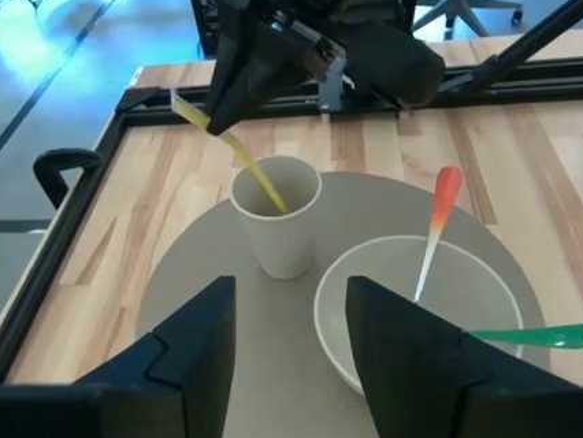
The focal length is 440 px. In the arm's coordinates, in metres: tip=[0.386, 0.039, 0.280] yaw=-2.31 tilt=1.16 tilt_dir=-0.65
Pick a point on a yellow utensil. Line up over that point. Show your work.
Yellow utensil: at (257, 170)
Where the gripper would land: below the picture
Offset right in the picture ~ -0.040 m
Offset up in the picture ~ 0.269 m
Picture right, in the arm's axes = (cos(yaw), sin(yaw)) = (cos(-2.31), sin(-2.31)) = (-0.674, -0.739)
Picture up, in the arm's axes = (-sin(yaw), cos(yaw)) = (0.739, -0.674)
Move = offset right * picture right + offset up * picture up = -0.040 * (-0.674, -0.739) + 0.269 * (0.739, -0.674) = (0.226, -0.152) m
Target = tip + move = (0.386, 0.039) + (0.226, -0.152) = (0.612, -0.113) m
Length of the move = sqrt(0.226**2 + (-0.152)**2) = 0.272 m
Lined up to begin with (within 0.02 m)? 0.272 >= 0.02, so no
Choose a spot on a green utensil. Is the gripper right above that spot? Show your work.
Green utensil: at (524, 337)
Where the gripper would land: below the picture
Offset right in the picture ~ 0.138 m
Offset up in the picture ~ 0.099 m
Picture right, in the arm's axes = (cos(yaw), sin(yaw)) = (cos(-2.31), sin(-2.31)) = (-0.674, -0.739)
Picture up, in the arm's axes = (-sin(yaw), cos(yaw)) = (0.739, -0.674)
Move = offset right * picture right + offset up * picture up = 0.138 * (-0.674, -0.739) + 0.099 * (0.739, -0.674) = (-0.020, -0.169) m
Target = tip + move = (0.386, 0.039) + (-0.020, -0.169) = (0.366, -0.130) m
Length of the move = sqrt((-0.020)**2 + (-0.169)**2) = 0.170 m
Lined up (within 0.02 m)? 0.170 >= 0.02, so no
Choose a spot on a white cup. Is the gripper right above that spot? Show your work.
White cup: at (278, 225)
Where the gripper would land: below the picture
Offset right in the picture ~ -0.026 m
Offset up in the picture ~ 0.210 m
Picture right, in the arm's axes = (cos(yaw), sin(yaw)) = (cos(-2.31), sin(-2.31)) = (-0.674, -0.739)
Picture up, in the arm's axes = (-sin(yaw), cos(yaw)) = (0.739, -0.674)
Move = offset right * picture right + offset up * picture up = -0.026 * (-0.674, -0.739) + 0.210 * (0.739, -0.674) = (0.173, -0.122) m
Target = tip + move = (0.386, 0.039) + (0.173, -0.122) = (0.559, -0.083) m
Length of the move = sqrt(0.173**2 + (-0.122)**2) = 0.212 m
Lined up (within 0.02 m)? 0.212 >= 0.02, so no
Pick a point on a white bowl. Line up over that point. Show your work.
White bowl: at (459, 294)
Where the gripper would land: below the picture
Offset right in the picture ~ 0.116 m
Offset up in the picture ~ 0.160 m
Picture right, in the arm's axes = (cos(yaw), sin(yaw)) = (cos(-2.31), sin(-2.31)) = (-0.674, -0.739)
Picture up, in the arm's axes = (-sin(yaw), cos(yaw)) = (0.739, -0.674)
Move = offset right * picture right + offset up * picture up = 0.116 * (-0.674, -0.739) + 0.160 * (0.739, -0.674) = (0.040, -0.194) m
Target = tip + move = (0.386, 0.039) + (0.040, -0.194) = (0.426, -0.155) m
Length of the move = sqrt(0.040**2 + (-0.194)**2) = 0.198 m
Lined up to begin with (within 0.02 m)? 0.198 >= 0.02, so no
